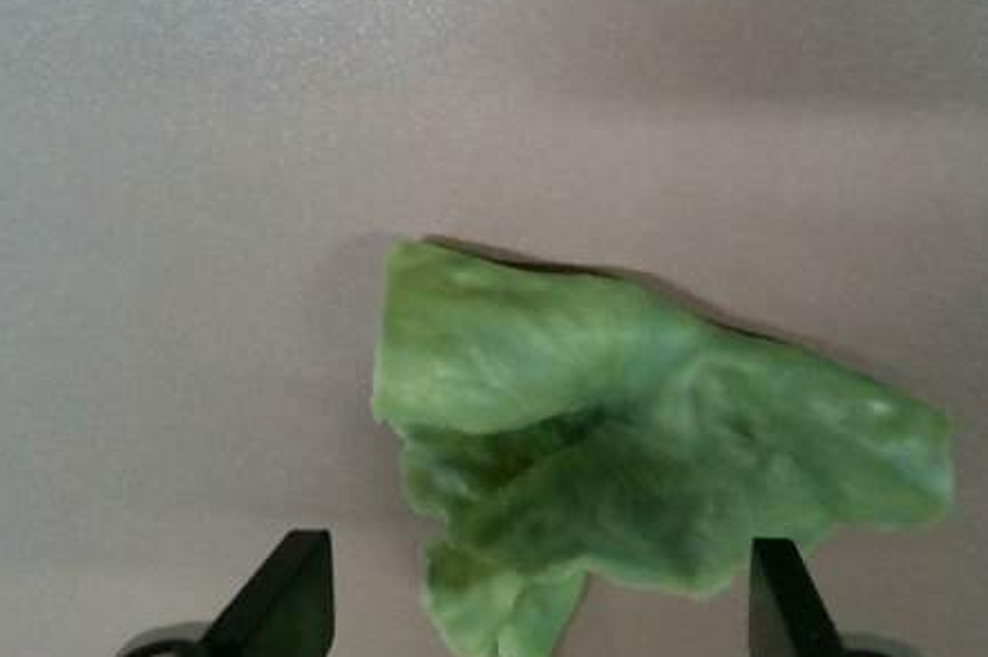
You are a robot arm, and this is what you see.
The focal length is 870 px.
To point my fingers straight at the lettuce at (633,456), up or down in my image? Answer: up
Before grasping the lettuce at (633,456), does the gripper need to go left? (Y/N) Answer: N
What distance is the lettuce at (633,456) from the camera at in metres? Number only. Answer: 0.169
